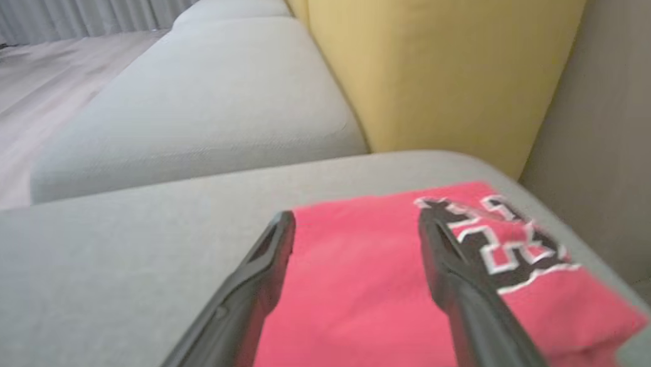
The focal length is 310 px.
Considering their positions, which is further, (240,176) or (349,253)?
(240,176)

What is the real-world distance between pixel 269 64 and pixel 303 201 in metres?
0.529

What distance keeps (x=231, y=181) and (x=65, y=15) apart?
3.755 m

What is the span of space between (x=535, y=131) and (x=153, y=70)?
814 mm

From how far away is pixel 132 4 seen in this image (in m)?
2.990

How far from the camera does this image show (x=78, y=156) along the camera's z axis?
1.618ft

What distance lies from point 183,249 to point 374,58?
15.51 inches

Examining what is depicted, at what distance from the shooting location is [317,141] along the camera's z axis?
1.699 feet

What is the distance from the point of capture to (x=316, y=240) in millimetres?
208

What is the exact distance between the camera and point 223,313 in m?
0.069

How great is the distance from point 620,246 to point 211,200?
0.635 meters

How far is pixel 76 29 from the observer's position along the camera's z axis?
301.7cm

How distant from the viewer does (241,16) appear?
1386 millimetres

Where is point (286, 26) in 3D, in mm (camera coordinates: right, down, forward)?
(-136, -561, 1133)

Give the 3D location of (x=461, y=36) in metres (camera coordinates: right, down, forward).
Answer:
(0.182, -0.198, 0.405)

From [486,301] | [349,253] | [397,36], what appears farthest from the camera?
[397,36]

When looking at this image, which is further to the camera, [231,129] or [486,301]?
[231,129]

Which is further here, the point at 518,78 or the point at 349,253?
the point at 518,78

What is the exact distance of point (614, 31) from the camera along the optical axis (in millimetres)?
392

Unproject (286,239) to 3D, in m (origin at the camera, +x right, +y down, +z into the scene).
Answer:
(-0.012, 0.018, 0.099)

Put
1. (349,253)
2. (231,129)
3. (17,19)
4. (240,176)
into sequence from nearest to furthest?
(349,253)
(240,176)
(231,129)
(17,19)

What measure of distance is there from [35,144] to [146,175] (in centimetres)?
122.5

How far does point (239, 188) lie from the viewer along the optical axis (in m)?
0.348
